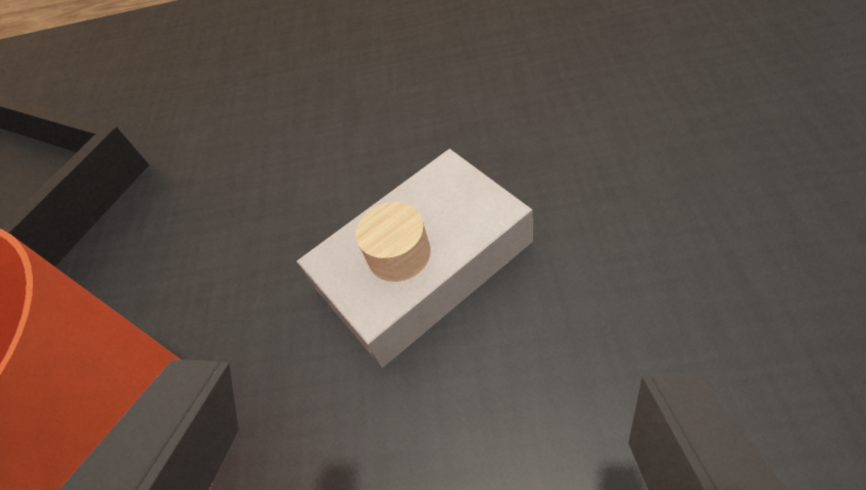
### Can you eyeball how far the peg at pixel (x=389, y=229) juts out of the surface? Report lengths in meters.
0.016

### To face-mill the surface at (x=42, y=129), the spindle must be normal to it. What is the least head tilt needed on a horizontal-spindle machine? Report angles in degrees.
0

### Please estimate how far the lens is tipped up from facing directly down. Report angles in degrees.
36

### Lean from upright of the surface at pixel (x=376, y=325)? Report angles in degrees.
90

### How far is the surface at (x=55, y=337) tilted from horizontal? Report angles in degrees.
90

